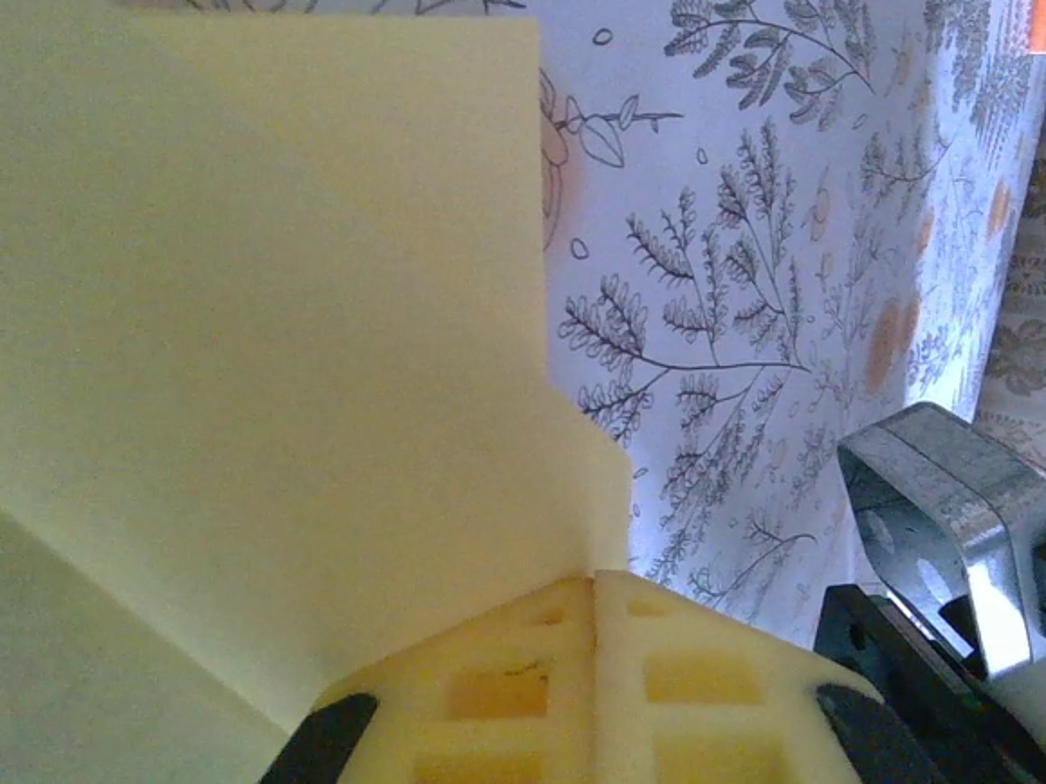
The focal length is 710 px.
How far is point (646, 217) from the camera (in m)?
0.118
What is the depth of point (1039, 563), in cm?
12.2
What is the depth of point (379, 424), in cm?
6.7
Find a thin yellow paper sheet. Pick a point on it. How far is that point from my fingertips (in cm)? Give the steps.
Where the fingertips would meet: at (596, 609), depth ≈ 9.4 cm
Thin yellow paper sheet: at (285, 446), depth ≈ 6.2 cm
Forward = object depth − fingertip depth = 6.2 − 9.4 = -3.2 cm
Right of the fingertips ≈ -2.8 cm
Down from the fingertips ≈ -2.6 cm
Total distance = √(forward² + right² + down²) = √((-3.2)² + (-2.8)² + (-2.6)²) = 5.0 cm
